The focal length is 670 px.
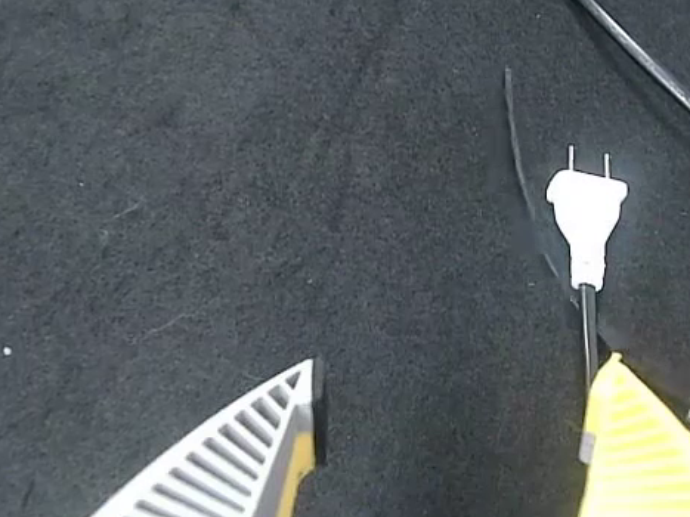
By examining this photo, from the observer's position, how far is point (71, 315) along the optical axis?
0.640 ft

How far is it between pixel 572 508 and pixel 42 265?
6.62 inches

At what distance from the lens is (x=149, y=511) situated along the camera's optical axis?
3.53 inches

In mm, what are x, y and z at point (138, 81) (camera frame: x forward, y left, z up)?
(228, 69, 59)

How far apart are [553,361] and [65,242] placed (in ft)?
0.50

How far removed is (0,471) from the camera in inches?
6.97

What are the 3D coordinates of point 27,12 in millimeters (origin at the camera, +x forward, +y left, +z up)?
(234, 109, 84)

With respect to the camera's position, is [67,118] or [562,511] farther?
[67,118]

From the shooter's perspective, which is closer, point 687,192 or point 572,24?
point 687,192

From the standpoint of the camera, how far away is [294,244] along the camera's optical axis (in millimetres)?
211

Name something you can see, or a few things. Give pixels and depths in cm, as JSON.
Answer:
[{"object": "loose two-prong plug", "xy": [587, 211], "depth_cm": 21.3}]

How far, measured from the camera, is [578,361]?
205 millimetres

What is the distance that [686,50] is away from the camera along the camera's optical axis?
259 mm

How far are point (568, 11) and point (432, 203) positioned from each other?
0.10 meters

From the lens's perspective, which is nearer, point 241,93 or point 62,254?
point 62,254

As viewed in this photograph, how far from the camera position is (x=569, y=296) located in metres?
0.21

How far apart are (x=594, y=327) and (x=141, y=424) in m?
0.14

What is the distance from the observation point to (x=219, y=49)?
0.776 feet
